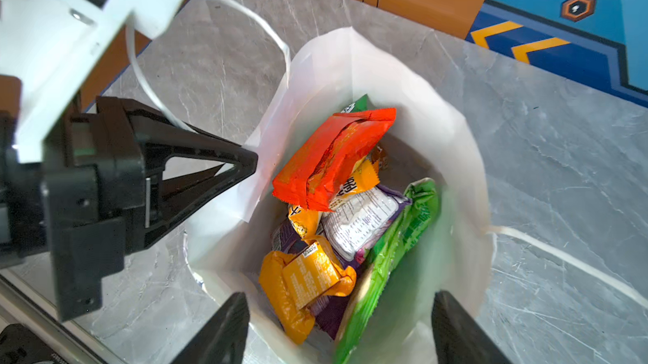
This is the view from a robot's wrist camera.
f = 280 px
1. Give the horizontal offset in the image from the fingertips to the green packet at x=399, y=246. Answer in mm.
right by 51 millimeters
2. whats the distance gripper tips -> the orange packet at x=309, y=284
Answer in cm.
12.6 centimeters
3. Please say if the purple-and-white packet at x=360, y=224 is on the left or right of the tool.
right
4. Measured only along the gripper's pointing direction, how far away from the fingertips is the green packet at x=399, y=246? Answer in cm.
10.7 centimeters
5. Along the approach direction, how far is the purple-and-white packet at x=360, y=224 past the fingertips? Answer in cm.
10.9 centimeters
